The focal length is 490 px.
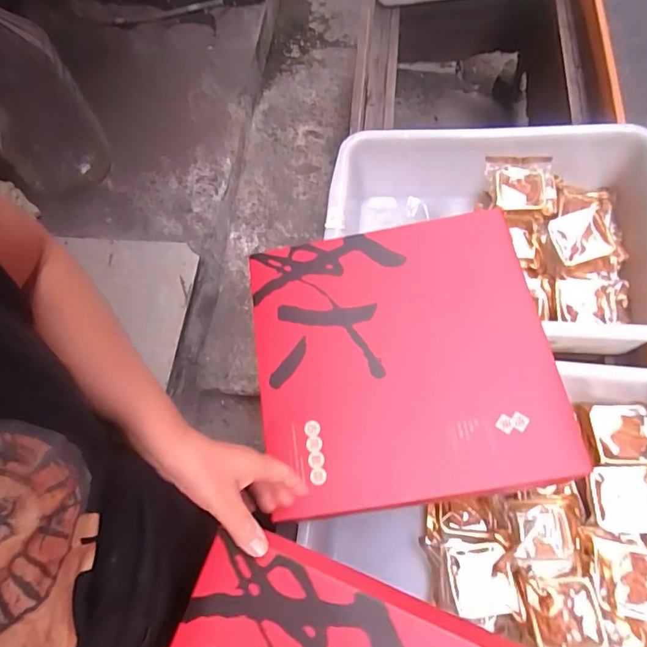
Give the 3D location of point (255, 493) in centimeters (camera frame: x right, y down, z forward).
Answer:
(-7.1, 17.7, 50.6)

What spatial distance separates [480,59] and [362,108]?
106.5 cm

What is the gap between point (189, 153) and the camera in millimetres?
1475

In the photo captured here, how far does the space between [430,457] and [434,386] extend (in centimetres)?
8.2

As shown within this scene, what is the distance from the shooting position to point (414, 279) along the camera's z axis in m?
0.635

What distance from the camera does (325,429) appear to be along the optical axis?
0.576m

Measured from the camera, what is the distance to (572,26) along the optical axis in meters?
1.195

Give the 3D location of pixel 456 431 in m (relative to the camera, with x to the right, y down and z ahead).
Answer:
(0.152, 0.123, 0.553)

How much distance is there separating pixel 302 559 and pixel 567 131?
774mm

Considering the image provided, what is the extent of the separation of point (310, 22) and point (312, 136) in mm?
670

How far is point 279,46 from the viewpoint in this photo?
1909mm

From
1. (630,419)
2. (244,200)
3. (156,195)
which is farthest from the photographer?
(244,200)

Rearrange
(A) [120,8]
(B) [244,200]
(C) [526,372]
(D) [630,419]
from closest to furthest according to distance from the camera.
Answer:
(C) [526,372] < (D) [630,419] < (B) [244,200] < (A) [120,8]

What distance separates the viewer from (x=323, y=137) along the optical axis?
1640 mm

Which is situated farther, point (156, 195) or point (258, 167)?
point (258, 167)

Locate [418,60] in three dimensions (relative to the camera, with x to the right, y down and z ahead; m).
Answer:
(0.345, -0.954, 1.760)

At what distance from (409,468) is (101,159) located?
1357 mm

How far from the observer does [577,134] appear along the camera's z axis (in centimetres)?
80.0

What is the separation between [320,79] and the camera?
1.789 meters

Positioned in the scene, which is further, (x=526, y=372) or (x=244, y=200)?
(x=244, y=200)

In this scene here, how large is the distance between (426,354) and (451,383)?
0.148 ft

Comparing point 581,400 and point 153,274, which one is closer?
point 581,400

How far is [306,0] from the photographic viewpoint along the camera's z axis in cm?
205.3
